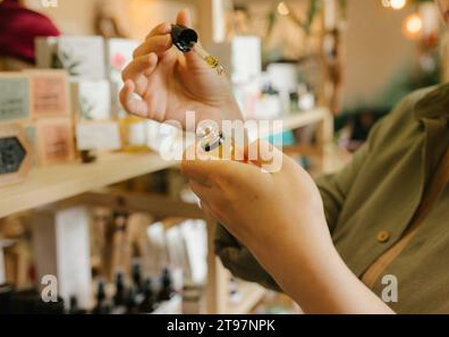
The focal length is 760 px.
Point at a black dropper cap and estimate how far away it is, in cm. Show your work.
Position in the image: (166, 286)
Endpoints: (164, 300), (167, 268)
Apparent size = √((167 - 164)² + (300 - 268)²) = 32 px
Actual size ≈ 5.4 cm
Depth = focal length · actual size / apparent size = 760 · 5.4 / 32 = 128.2 cm
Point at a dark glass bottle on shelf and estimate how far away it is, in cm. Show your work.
Position in the image: (119, 295)
Endpoints: (119, 313), (120, 272)
Apparent size = √((120 - 119)² + (313 - 272)²) = 41 px
Actual size ≈ 6.8 cm
Depth = focal length · actual size / apparent size = 760 · 6.8 / 41 = 126.0 cm
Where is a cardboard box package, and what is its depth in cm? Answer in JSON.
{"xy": [3, 97], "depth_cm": 88.2}
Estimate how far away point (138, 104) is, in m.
0.836
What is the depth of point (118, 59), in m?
1.022
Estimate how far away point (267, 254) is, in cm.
70.6
